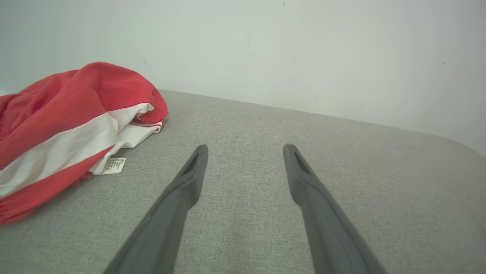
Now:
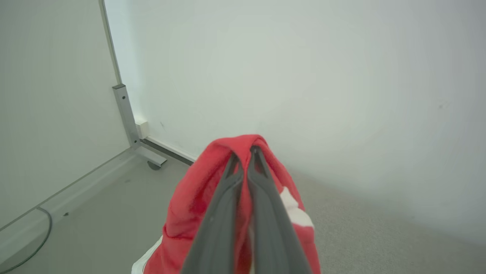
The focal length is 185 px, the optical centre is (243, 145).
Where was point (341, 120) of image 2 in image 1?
[225, 26]
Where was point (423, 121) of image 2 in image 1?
[289, 14]
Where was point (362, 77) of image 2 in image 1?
out of view
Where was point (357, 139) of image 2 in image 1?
[244, 44]
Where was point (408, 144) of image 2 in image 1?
[284, 40]
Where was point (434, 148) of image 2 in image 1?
[304, 40]
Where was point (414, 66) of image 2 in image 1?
out of view
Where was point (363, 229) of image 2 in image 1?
[253, 105]
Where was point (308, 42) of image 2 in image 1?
out of view
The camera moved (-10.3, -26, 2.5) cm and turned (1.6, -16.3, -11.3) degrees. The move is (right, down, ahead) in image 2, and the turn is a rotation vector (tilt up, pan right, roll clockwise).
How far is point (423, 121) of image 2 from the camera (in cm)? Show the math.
Match in image 1: (289, 14)
Lens distortion: too large to triangulate
Estimated depth ≈ 44.0 cm
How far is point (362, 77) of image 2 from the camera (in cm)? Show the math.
Match in image 1: out of view, so can't triangulate
Estimated depth ≈ 44.8 cm
